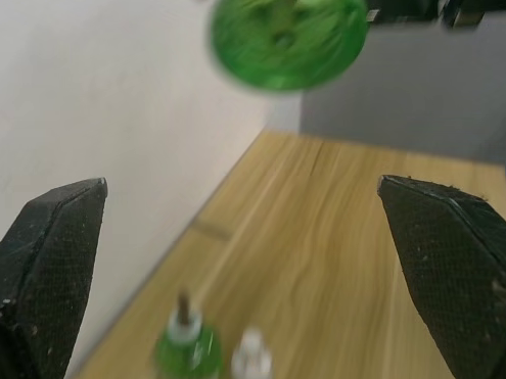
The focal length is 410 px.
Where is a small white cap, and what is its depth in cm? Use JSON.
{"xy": [250, 362], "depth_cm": 28.8}
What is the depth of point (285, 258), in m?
0.388
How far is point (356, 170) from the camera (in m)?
0.514
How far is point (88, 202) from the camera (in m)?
0.088
